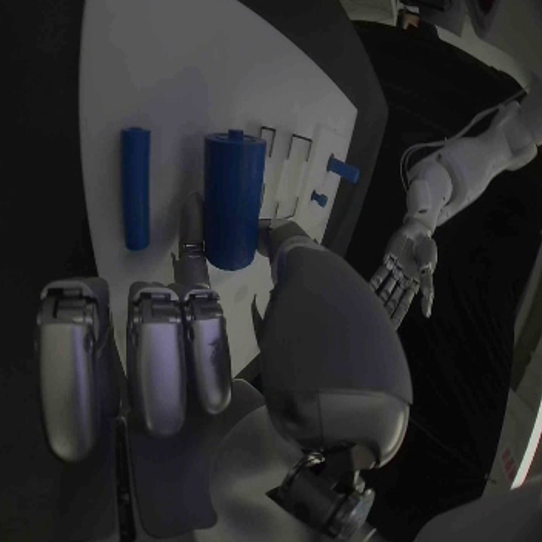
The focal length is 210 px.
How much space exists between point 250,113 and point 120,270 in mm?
126

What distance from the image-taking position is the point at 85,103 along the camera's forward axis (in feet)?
0.18

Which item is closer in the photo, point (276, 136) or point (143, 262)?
point (143, 262)

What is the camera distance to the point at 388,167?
829 mm

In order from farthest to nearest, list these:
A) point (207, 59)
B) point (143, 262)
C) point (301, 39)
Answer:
point (301, 39)
point (143, 262)
point (207, 59)

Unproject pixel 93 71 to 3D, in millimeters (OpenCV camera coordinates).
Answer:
(-73, -71, 50)

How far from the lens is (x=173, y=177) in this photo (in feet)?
0.36

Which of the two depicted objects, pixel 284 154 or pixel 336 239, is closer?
pixel 284 154

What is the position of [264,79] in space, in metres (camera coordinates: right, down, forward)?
(0.000, -0.116, 0.132)

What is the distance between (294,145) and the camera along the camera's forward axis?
0.17 metres

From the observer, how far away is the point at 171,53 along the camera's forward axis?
0.07 meters

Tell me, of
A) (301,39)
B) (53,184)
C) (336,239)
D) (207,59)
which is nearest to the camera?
(53,184)

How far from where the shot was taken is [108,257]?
93mm

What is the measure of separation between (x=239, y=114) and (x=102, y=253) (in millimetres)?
116

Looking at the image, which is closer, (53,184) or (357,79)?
(53,184)

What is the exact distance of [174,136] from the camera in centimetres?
9.9

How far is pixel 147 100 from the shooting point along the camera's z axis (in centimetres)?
7.7

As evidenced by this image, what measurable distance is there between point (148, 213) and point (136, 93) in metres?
0.05

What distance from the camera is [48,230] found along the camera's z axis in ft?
0.20

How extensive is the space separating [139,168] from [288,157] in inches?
4.91

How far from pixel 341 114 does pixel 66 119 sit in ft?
1.03

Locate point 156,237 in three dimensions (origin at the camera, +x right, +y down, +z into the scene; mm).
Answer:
(-72, -17, 117)

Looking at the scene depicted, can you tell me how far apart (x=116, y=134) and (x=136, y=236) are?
4.3 centimetres
